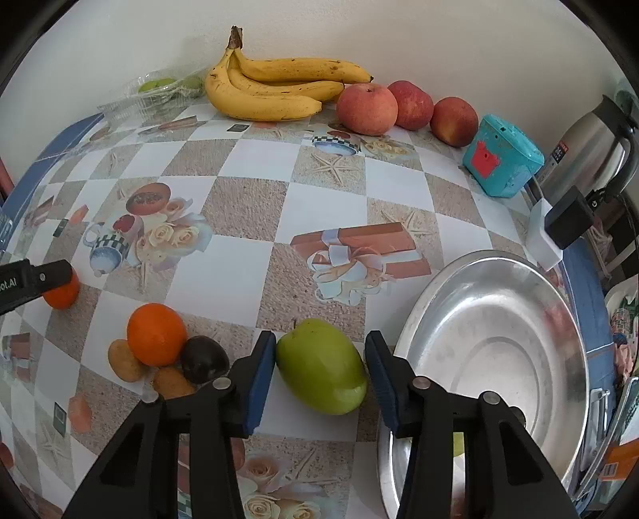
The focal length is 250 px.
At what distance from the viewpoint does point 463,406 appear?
0.065 m

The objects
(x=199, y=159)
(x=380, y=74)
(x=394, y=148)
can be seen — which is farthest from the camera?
(x=380, y=74)

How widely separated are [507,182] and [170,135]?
0.406 meters

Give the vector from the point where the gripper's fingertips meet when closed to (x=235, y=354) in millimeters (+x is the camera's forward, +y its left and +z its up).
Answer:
(2, 49, -10)

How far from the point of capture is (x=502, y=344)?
149 mm

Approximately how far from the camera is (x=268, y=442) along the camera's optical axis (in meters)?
0.109

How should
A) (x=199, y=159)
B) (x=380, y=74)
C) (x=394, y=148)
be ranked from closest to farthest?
(x=199, y=159)
(x=394, y=148)
(x=380, y=74)

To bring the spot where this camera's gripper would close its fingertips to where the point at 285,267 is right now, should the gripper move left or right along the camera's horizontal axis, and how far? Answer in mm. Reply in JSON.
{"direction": "left", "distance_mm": 22}

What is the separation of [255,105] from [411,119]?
19.7 centimetres

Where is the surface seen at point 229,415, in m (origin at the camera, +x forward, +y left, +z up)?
(0.064, 0.027, -0.044)

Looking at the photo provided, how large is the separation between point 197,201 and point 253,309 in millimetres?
106

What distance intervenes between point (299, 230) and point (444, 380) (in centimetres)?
14.4

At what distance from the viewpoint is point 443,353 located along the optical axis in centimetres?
14.1

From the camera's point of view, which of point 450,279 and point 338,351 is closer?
point 338,351

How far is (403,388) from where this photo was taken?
7.5cm

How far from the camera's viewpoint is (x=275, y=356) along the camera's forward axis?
0.369 ft

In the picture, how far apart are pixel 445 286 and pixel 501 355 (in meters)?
0.089

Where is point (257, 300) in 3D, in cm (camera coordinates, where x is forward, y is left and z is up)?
(14.7, 3.7, -1.6)

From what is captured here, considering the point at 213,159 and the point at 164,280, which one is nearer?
the point at 164,280

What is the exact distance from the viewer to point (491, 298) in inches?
6.34

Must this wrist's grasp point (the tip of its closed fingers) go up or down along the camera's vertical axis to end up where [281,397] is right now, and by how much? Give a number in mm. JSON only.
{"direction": "down", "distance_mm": 32}

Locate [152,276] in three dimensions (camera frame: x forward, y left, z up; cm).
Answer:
(14.6, 11.8, -0.1)

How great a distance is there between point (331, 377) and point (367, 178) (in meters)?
0.177

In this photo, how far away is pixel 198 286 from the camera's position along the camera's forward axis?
14.7 centimetres

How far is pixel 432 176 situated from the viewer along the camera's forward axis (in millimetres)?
228

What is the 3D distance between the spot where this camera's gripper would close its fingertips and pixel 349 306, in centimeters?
3.4

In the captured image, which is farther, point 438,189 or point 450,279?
point 438,189
